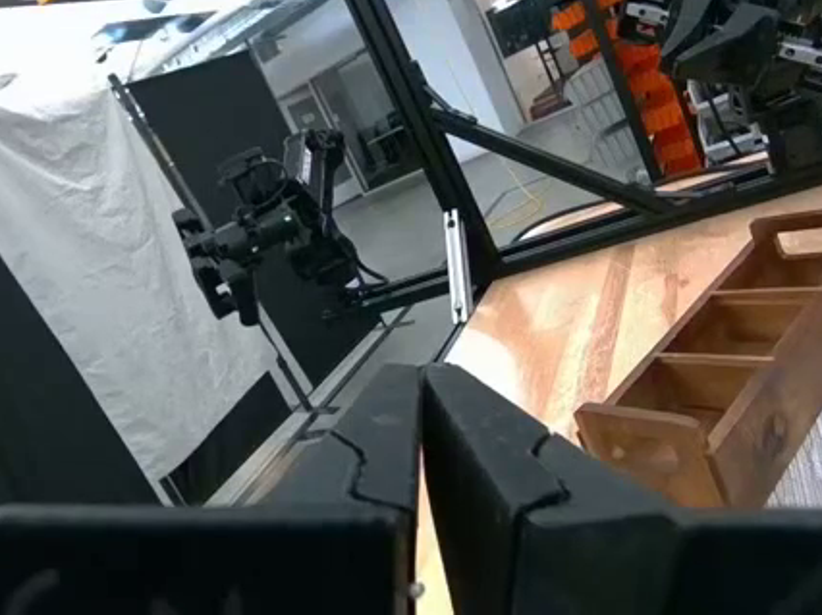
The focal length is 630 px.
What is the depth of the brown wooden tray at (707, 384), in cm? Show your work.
Real size ≈ 9.7 cm
Edges: (694, 302), (816, 415)
Apparent size = √((816 - 694)² + (415 - 302)²) = 166 px
Distance from the camera = focal length × real size / apparent size = 630 × 9.7 / 166 = 36.8 cm
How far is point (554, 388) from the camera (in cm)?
48.7
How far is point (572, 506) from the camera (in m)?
0.058
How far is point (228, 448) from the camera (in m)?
1.895
